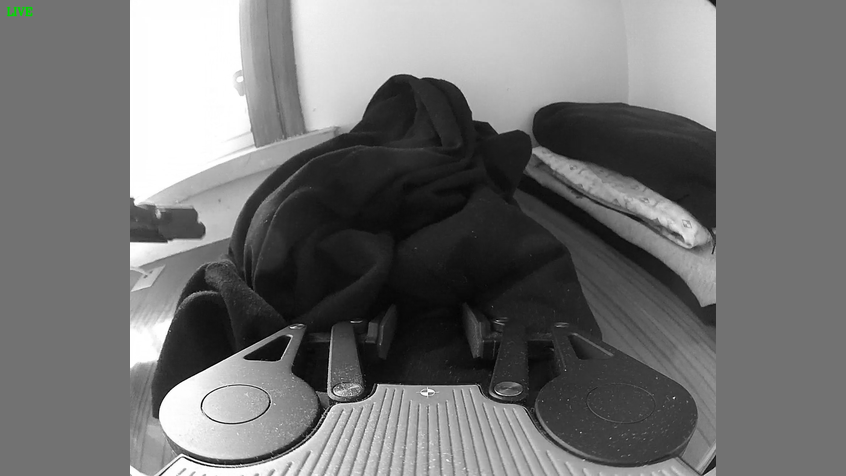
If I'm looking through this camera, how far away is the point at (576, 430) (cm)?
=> Looks like 3.9 centimetres.
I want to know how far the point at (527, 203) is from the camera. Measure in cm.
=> It's about 34.4 centimetres away.
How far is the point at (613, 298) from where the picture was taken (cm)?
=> I'd estimate 17.8 centimetres.
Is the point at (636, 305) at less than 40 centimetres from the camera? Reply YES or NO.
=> YES
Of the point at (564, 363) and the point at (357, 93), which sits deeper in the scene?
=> The point at (357, 93) is deeper.
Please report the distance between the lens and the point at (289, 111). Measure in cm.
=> Roughly 28.6 centimetres from the viewpoint.
